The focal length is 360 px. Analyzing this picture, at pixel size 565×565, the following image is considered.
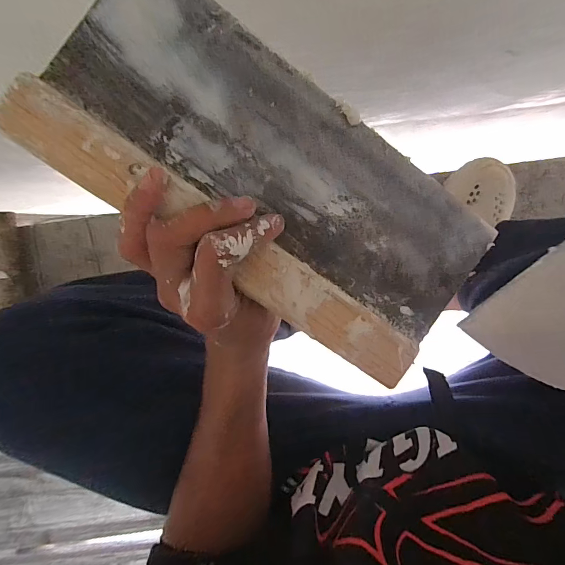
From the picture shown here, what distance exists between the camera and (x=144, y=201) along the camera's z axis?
17.5 cm

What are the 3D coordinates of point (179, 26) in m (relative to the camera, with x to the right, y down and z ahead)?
(-0.052, -0.133, 0.183)

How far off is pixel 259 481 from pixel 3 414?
0.587 ft

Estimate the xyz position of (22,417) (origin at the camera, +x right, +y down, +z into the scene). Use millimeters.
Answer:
(-174, 89, 282)

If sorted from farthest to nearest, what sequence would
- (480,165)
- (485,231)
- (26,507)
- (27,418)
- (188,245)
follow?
(26,507)
(480,165)
(27,418)
(485,231)
(188,245)

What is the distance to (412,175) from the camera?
19.9 cm

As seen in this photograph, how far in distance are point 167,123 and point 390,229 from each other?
5.29 inches

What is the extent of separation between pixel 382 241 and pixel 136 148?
0.463 feet

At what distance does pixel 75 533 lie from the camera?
2.122 ft

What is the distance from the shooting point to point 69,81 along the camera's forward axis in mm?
187

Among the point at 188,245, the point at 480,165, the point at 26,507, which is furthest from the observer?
the point at 26,507

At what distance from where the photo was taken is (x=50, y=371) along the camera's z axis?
0.959 ft

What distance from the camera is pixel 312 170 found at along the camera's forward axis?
0.199 meters

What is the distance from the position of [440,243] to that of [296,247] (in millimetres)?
87

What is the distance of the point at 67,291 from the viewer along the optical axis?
1.006ft

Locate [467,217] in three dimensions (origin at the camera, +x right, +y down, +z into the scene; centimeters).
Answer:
(11.3, -4.0, 20.5)

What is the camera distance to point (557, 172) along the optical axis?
54.2 centimetres

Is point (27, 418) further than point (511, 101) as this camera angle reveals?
No

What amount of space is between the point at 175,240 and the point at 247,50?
0.107m

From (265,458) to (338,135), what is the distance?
0.245m

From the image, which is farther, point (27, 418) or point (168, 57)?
point (27, 418)

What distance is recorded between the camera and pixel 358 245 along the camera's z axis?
207mm
